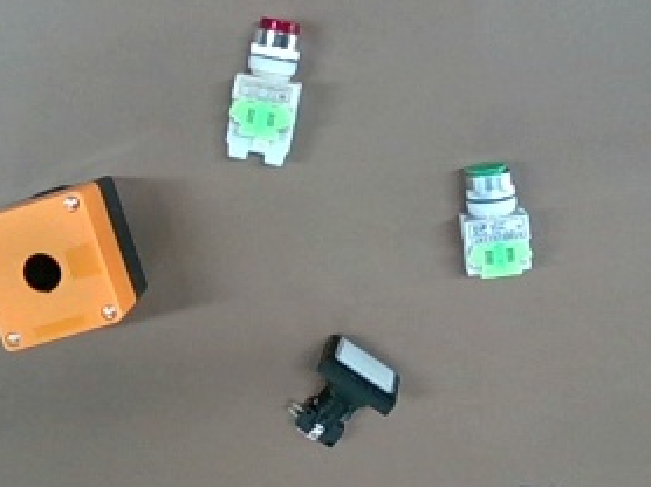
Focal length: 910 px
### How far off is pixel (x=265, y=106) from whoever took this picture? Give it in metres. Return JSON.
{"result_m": 0.512}

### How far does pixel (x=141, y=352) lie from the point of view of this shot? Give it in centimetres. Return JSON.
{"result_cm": 57.4}

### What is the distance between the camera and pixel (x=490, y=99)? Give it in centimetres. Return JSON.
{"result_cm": 53.1}

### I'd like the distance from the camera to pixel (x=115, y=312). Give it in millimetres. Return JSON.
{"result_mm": 500}

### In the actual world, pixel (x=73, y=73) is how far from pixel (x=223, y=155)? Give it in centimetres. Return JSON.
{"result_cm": 10.2}

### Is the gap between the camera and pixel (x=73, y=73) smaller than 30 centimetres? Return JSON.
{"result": false}

